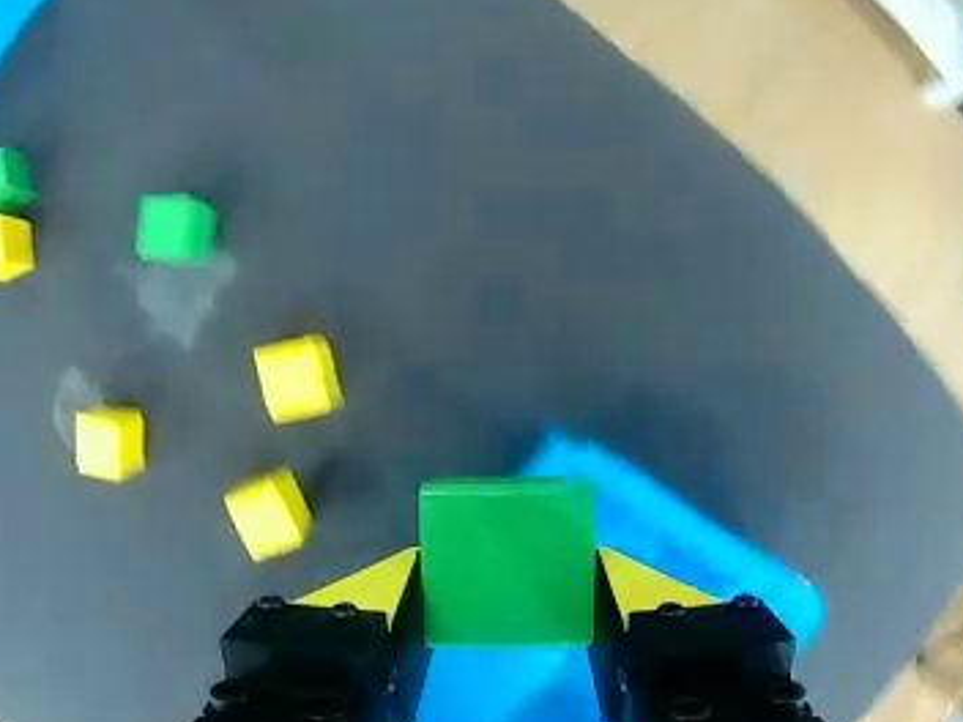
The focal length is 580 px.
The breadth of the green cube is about 3.3 cm.
